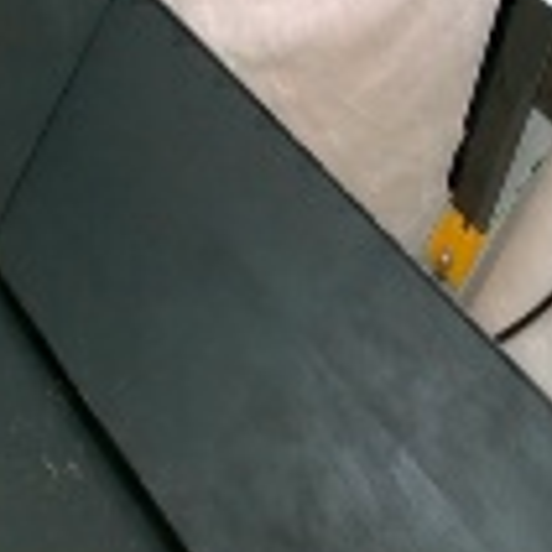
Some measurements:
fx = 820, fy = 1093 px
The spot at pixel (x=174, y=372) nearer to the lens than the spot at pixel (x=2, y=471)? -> no
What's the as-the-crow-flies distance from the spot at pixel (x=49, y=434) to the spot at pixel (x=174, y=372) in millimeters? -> 76
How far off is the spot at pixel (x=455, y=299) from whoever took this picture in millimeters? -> 579
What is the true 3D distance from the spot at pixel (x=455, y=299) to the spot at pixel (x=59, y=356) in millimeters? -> 270
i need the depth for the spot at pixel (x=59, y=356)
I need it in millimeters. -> 490
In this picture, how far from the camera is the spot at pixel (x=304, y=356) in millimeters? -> 497
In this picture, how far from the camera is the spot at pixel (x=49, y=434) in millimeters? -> 454
